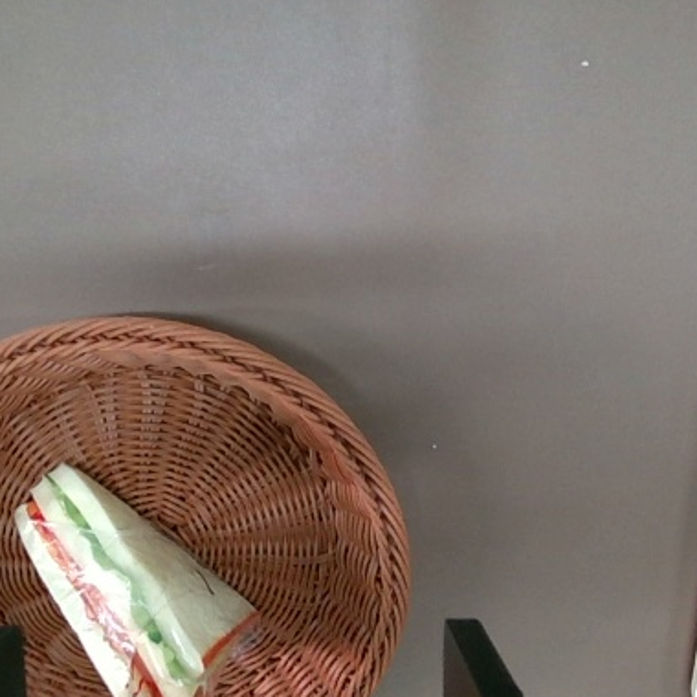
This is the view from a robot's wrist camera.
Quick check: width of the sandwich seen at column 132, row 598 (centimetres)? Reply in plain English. The real width of the sandwich seen at column 132, row 598 is roughly 7.1cm.
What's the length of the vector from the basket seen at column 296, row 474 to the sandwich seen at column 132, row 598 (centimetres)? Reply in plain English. The basket seen at column 296, row 474 and the sandwich seen at column 132, row 598 are 11.8cm apart.
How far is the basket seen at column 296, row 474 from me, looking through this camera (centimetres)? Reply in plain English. In camera coordinates, the basket seen at column 296, row 474 has a depth of 41.8cm.
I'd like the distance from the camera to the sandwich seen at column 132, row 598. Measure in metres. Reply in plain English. From the lens, the sandwich seen at column 132, row 598 is about 0.351m away.
